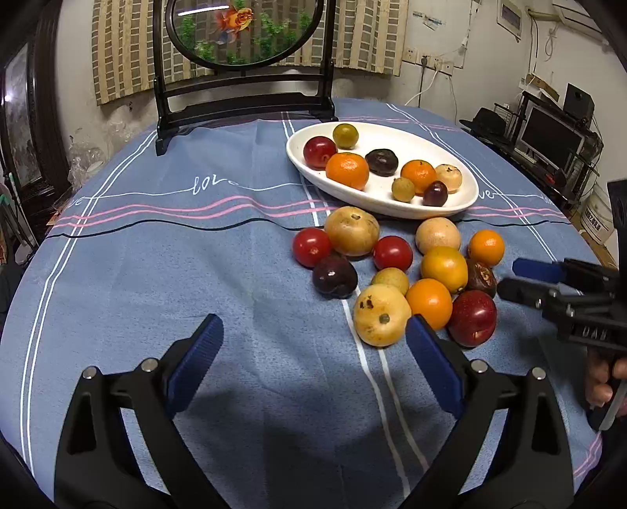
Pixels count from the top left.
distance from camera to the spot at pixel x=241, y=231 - 20.7 centimetres
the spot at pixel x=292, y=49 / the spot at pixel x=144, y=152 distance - 34.4 centimetres
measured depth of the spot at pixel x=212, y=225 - 21.2 centimetres
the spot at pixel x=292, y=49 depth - 35.2 centimetres
